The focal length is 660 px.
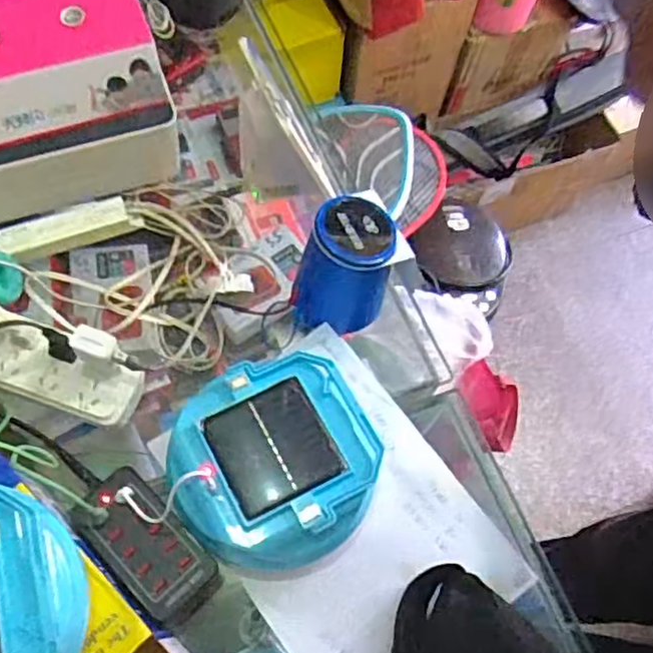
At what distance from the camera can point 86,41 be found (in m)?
0.597

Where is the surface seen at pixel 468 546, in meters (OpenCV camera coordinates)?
(0.124, 0.196, 0.579)

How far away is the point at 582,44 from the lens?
152.6 centimetres

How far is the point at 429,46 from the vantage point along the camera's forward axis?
1.296 metres

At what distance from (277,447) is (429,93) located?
1.099 m

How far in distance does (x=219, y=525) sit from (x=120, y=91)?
1.304 ft

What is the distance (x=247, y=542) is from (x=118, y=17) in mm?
489

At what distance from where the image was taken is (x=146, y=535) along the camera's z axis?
50.2 cm

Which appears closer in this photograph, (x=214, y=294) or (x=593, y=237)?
(x=214, y=294)

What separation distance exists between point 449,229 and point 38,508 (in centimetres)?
102.2

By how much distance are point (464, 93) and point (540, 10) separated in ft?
0.659

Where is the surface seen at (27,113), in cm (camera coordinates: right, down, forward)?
(-27.0, -19.0, 58.6)

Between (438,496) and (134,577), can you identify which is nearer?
(134,577)

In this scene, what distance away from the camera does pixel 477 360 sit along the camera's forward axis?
1.202 metres

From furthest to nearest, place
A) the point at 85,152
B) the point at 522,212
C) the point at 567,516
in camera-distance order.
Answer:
1. the point at 522,212
2. the point at 567,516
3. the point at 85,152

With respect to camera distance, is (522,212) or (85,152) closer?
(85,152)

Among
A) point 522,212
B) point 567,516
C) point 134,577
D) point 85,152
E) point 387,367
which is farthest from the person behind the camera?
point 522,212

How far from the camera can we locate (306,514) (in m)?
0.502

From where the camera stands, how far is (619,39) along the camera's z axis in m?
1.566

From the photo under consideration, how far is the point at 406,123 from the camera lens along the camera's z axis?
133.3 cm

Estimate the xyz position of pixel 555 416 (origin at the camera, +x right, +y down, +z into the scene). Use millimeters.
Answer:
(511, 207, 1506)

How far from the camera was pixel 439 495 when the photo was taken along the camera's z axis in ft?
1.963

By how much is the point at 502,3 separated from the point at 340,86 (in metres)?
0.331
